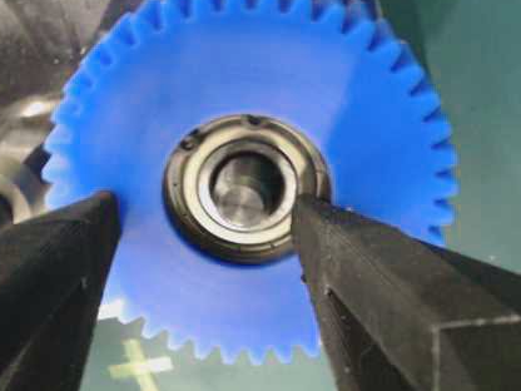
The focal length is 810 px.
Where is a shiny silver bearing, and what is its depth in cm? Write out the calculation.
Position in the image: (238, 172)
Endpoints: (198, 246), (288, 125)
Size in pixels = sqrt((288 - 198)^2 + (246 - 125)^2) = 151 px
Physical size ≈ 3.2 cm
Distance from the camera = focal length * physical size / size in pixels = 810 * 3.2 / 151 = 17.2 cm
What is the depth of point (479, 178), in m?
0.240
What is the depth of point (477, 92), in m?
0.229
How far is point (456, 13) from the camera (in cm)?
22.1
